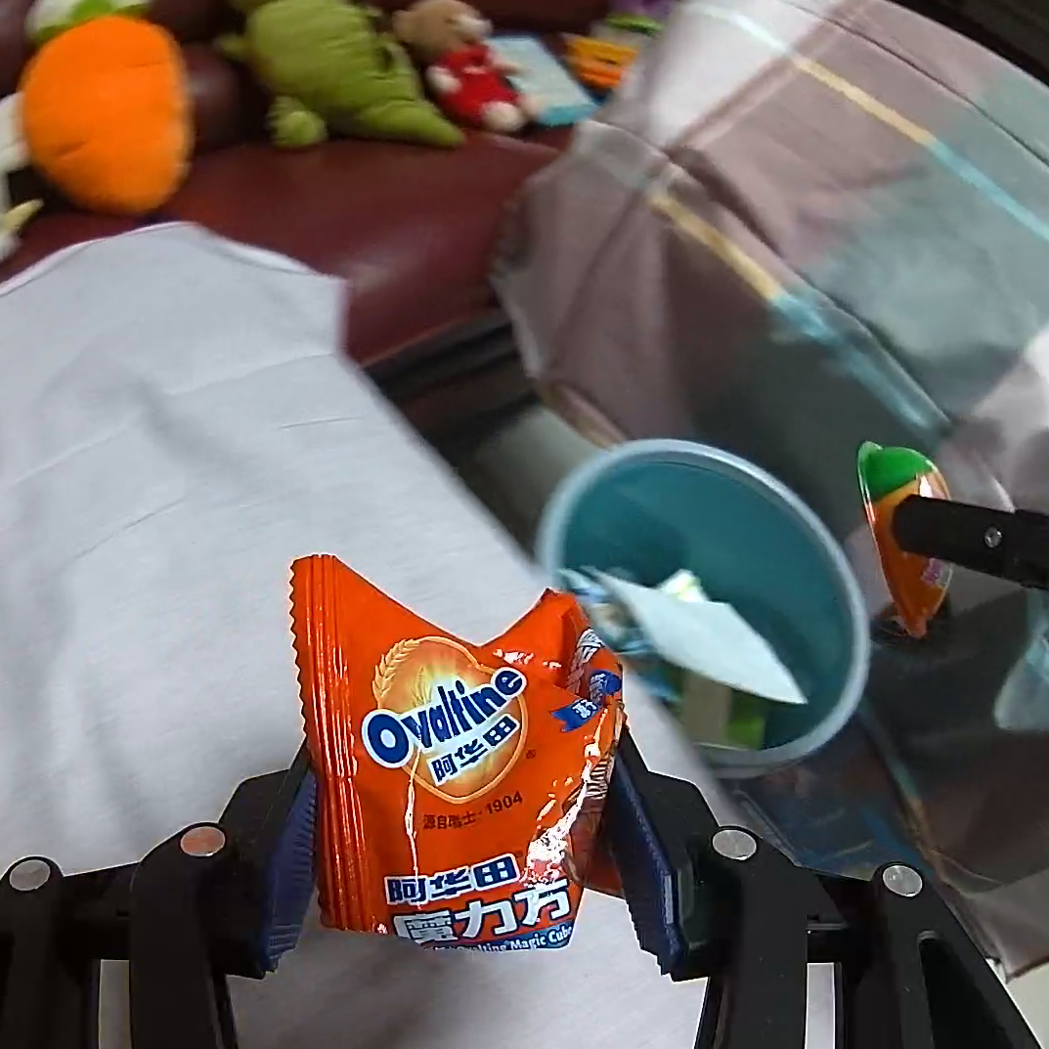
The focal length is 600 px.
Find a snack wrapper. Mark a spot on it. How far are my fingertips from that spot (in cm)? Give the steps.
Where the fingertips would meet: at (464, 739), depth ≈ 13.1 cm
Snack wrapper: at (461, 764), depth ≈ 9.3 cm
Ahead = object depth - fingertip depth = 9.3 - 13.1 = -3.8 cm
Right of the fingertips ≈ 0.0 cm
Down from the fingertips ≈ -0.6 cm
Distance = sqrt(ahead^2 + right^2 + down^2) = sqrt((-3.8)^2 + 0.0^2 + (-0.6)^2) = 3.8 cm
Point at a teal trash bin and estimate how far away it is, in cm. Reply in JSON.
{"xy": [652, 507], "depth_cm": 43.9}
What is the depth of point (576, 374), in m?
0.487
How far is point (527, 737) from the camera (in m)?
0.095
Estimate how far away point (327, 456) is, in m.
0.272
